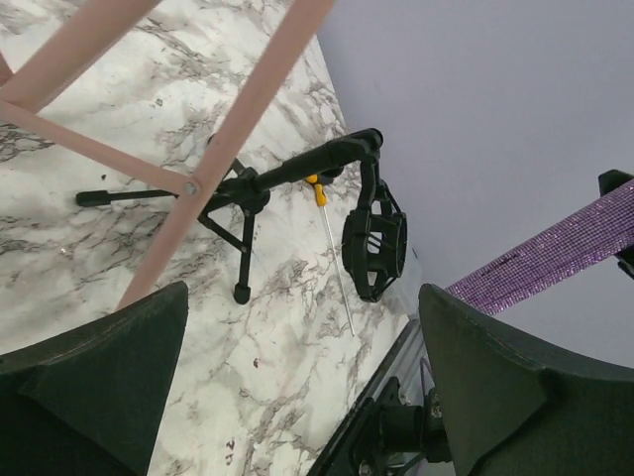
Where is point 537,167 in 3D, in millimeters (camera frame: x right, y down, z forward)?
(381, -133, 676)

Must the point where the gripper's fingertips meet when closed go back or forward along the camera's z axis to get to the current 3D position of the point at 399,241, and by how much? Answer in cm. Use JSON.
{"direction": "forward", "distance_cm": 15.0}

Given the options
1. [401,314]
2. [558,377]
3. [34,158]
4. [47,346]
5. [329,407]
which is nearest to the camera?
[558,377]

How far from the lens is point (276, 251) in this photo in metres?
0.478

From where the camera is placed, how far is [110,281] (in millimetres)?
291

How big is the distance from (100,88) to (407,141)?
57.3 centimetres

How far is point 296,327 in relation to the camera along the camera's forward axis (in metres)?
0.474

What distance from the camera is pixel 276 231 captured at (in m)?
0.488

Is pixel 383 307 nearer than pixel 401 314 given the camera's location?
Yes

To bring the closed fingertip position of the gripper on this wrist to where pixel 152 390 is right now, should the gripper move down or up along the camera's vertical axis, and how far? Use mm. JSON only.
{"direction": "down", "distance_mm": 26}

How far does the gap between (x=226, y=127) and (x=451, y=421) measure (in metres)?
0.146

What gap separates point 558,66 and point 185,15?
1.896 feet

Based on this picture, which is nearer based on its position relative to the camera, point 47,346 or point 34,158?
point 47,346

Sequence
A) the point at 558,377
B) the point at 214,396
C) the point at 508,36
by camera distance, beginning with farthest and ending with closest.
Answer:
the point at 508,36 > the point at 214,396 > the point at 558,377

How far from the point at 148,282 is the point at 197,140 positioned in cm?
21.9

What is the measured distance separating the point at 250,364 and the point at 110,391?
31.3 cm

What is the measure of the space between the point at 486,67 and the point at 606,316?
48.7 cm

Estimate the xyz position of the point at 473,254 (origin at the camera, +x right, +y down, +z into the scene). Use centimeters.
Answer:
(29.9, 2.3, 75.9)

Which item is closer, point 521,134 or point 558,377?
point 558,377

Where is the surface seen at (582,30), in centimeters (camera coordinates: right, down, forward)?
(41.5, -33.5, 60.7)

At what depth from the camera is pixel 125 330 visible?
100 millimetres

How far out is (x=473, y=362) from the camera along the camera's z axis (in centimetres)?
9.7

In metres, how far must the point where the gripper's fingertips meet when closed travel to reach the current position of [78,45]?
0.170

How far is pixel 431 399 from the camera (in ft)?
1.760

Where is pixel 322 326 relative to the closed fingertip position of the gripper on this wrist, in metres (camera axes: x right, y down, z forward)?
(0.010, 0.094, 0.373)

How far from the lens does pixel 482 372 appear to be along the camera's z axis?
91 mm

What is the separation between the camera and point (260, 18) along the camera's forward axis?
0.587 metres
